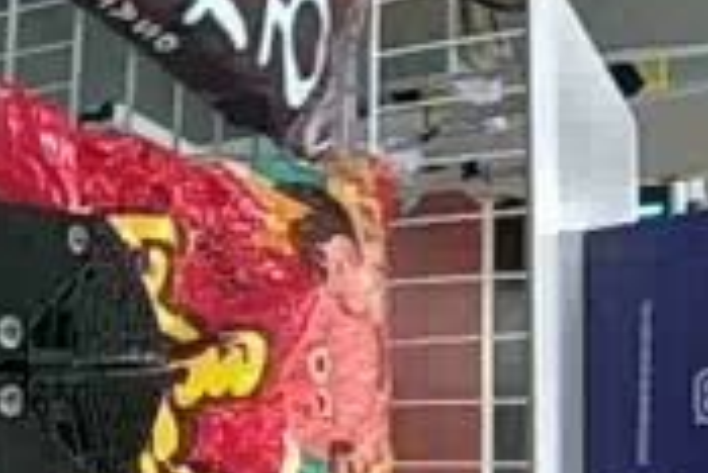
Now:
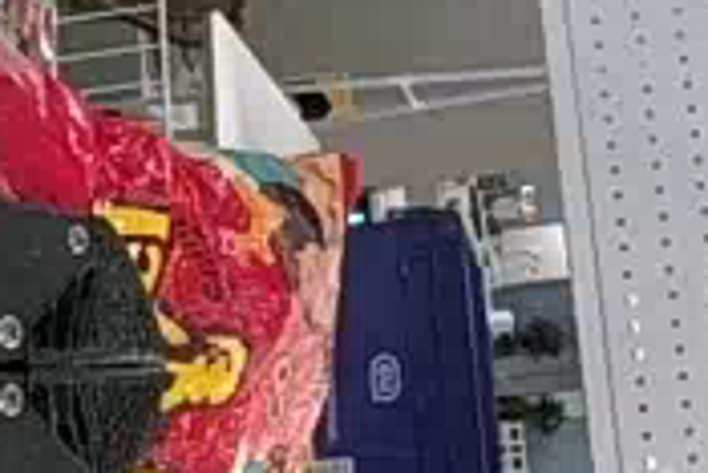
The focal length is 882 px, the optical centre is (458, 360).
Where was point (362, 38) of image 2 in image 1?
[683, 5]
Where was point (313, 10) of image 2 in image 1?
out of view
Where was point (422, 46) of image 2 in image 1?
out of view
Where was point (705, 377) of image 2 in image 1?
out of view
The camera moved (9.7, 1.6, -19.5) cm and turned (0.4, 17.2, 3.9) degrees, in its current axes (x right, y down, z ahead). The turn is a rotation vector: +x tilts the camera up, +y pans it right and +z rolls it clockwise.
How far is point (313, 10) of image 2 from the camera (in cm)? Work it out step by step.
Same point in image 1: out of view, so can't triangulate
Depth ≈ 238.4 cm
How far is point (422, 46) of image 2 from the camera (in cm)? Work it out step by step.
Same point in image 1: out of view, so can't triangulate
Depth ≈ 232.5 cm
